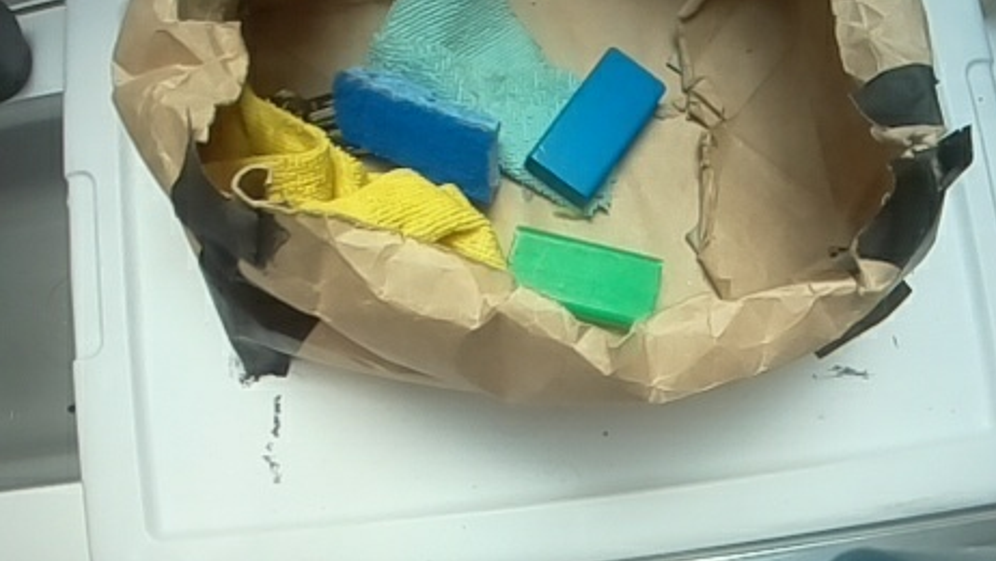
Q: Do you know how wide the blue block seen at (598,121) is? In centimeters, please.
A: 3.0 centimeters
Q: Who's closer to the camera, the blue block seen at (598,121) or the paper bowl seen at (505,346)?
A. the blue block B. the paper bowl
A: B. the paper bowl
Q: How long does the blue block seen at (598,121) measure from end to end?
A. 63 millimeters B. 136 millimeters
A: A. 63 millimeters
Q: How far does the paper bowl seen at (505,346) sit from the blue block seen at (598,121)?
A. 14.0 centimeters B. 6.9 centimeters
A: A. 14.0 centimeters
